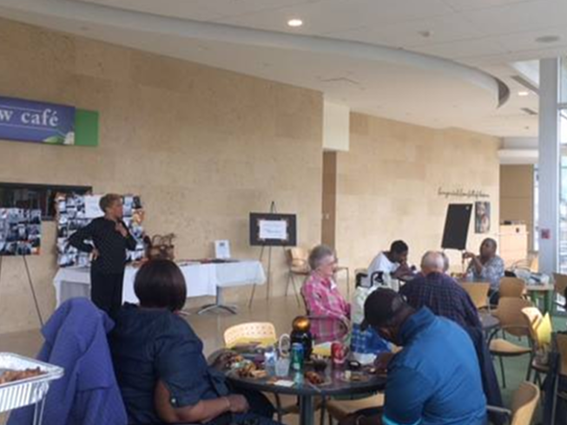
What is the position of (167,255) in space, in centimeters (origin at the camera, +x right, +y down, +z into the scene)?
(-147, 54, 814)

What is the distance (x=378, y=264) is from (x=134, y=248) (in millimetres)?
2664

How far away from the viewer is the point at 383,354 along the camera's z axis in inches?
123

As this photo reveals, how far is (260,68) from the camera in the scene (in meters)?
9.79

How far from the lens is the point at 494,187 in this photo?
19734mm

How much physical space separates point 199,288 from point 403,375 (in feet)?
20.1

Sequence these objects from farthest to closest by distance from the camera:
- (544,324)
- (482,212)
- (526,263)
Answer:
(482,212), (526,263), (544,324)

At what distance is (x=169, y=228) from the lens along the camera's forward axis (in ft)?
30.3

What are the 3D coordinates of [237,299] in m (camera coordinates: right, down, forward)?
(-0.73, 1.39, 10.24)

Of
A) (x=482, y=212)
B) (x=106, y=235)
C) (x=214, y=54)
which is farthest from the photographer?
(x=482, y=212)

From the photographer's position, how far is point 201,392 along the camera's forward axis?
2689 mm

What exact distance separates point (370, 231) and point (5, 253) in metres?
9.11

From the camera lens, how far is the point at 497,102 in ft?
41.8

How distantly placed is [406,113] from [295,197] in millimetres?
4242

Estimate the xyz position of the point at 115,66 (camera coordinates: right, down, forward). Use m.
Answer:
(-2.23, -1.94, 8.53)

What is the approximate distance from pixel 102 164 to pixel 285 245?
11.3 ft

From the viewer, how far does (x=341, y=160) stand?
45.8 feet

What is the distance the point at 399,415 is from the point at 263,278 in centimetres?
697

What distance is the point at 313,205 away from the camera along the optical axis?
11.7 meters

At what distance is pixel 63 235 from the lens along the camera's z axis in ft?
25.8

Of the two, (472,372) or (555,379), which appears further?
(555,379)

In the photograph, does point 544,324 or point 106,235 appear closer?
point 544,324

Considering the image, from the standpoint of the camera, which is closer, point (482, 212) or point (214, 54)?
point (214, 54)
